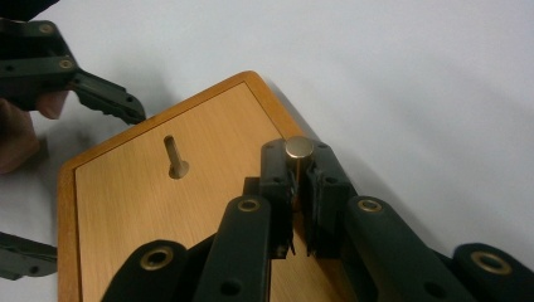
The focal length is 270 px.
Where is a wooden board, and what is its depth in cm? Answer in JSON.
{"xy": [126, 206], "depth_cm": 11.5}
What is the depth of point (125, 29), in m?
0.267
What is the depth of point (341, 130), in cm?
14.3
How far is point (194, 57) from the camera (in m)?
0.212
